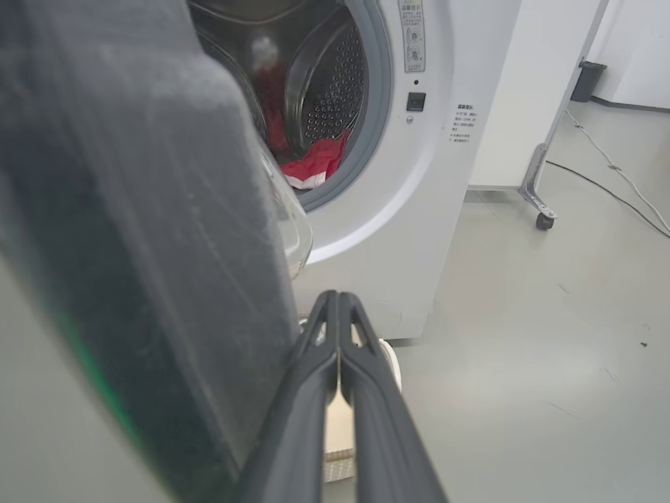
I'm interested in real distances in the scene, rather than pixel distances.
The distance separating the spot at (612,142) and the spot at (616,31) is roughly 133.0 centimetres.
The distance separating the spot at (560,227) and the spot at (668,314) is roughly 42.2 centimetres.
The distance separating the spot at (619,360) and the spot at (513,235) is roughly 49.4 centimetres.
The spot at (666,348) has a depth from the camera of 73.3 centimetres.
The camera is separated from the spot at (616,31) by 260.8 centimetres.
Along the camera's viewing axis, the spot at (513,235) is 110.0 centimetres out.
